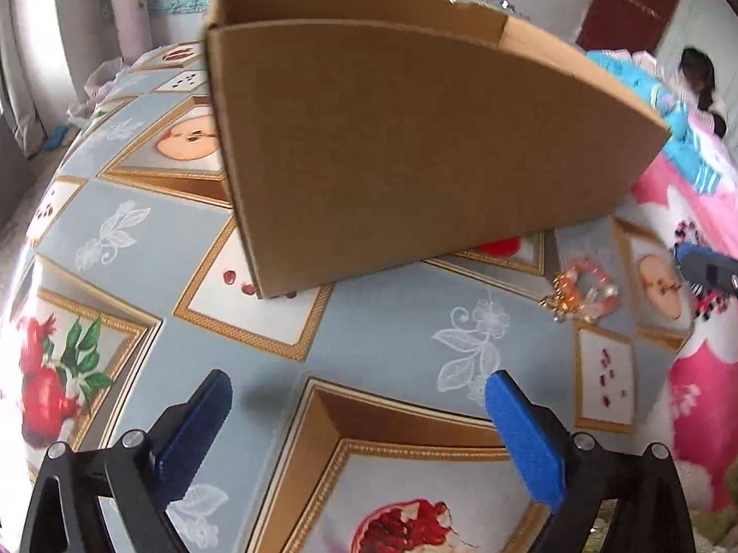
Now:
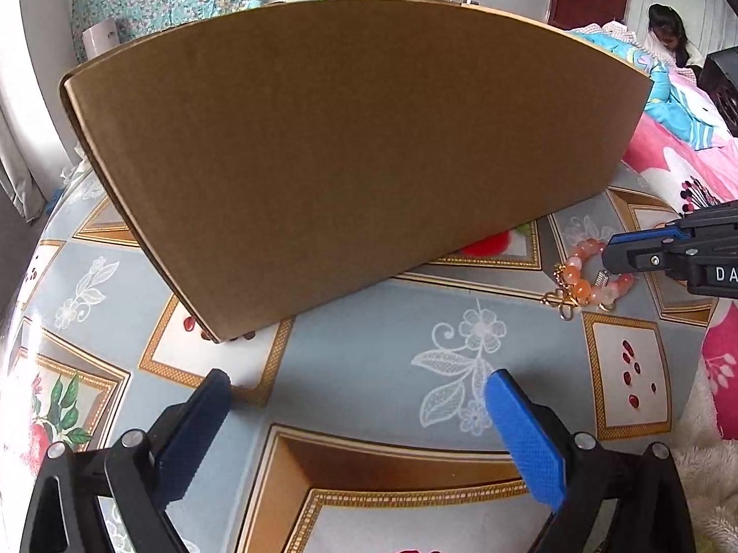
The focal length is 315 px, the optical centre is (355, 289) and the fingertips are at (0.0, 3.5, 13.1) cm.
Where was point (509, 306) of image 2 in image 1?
[514, 302]
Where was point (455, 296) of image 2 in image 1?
[472, 285]
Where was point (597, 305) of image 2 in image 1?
[584, 316]
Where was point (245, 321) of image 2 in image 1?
[294, 281]
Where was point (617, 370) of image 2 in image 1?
[595, 372]
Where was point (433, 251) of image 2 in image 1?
[459, 245]
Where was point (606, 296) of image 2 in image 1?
[593, 310]
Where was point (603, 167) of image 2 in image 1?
[611, 196]
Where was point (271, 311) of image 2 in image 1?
[319, 275]
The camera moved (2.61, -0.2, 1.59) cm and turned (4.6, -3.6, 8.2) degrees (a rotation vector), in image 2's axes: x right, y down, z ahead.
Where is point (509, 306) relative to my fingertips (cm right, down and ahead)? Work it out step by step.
In image 1: (514, 302)
Lens distortion: too large to triangulate
Estimated depth ≈ 13.5 cm
Right of the camera ≈ 7.3 cm
Down from the camera ≈ 0.8 cm
Offset = (right, down, depth) − fingertips = (7.3, 0.8, 13.5) − (0.0, 3.5, 13.1) = (7.3, -2.7, 0.4) cm
Between the fingers? no
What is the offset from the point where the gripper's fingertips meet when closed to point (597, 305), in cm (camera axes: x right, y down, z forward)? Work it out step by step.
In image 1: (584, 316)
Lens distortion: too large to triangulate
Estimated depth ≈ 13.3 cm
Right of the camera ≈ 13.1 cm
Down from the camera ≈ 0.9 cm
Offset = (right, down, depth) − fingertips = (13.1, 0.9, 13.3) − (0.0, 3.5, 13.1) = (13.1, -2.6, 0.2) cm
Between the fingers? no
